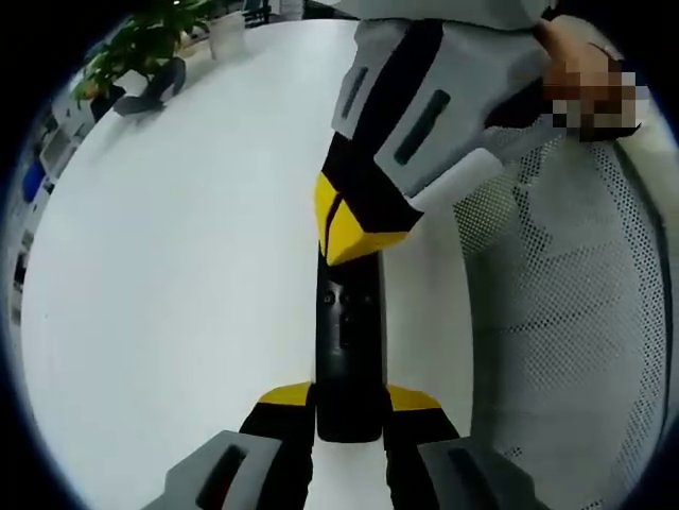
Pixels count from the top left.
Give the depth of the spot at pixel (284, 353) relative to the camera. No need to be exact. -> About 5 inches.
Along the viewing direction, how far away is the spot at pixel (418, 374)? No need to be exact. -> About 5 inches.
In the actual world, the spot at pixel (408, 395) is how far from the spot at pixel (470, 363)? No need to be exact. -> About 3 inches.
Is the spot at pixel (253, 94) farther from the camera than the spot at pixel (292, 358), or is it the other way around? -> The spot at pixel (253, 94).
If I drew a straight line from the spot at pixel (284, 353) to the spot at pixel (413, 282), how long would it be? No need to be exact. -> About 4 inches.
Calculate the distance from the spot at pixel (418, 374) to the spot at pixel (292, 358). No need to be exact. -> About 3 inches.
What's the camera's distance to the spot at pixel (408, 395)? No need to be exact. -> About 4 inches.
